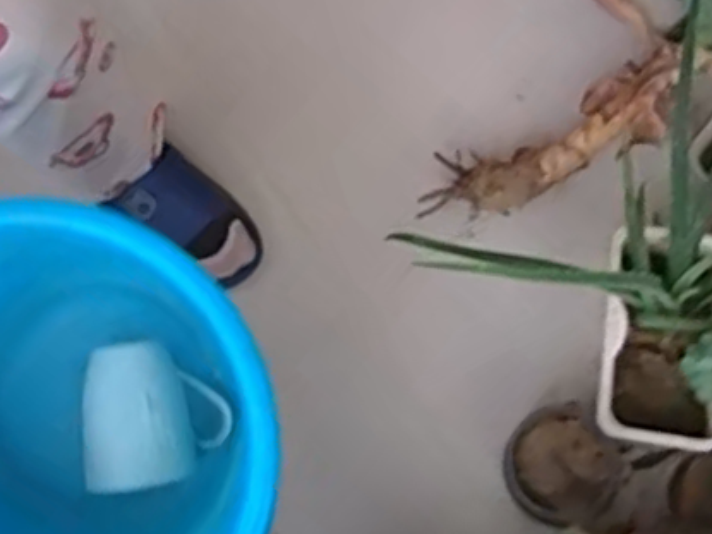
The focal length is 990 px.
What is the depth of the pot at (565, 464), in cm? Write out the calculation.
Opposite edges: (521, 421), (604, 515)
Actual span: about 12.4 cm
Apparent span = sqrt((604 - 521)^2 + (515 - 421)^2) = 125 px
Distance from the camera = focal length * actual span / apparent span = 990 * 12.4 / 125 = 98.2 cm
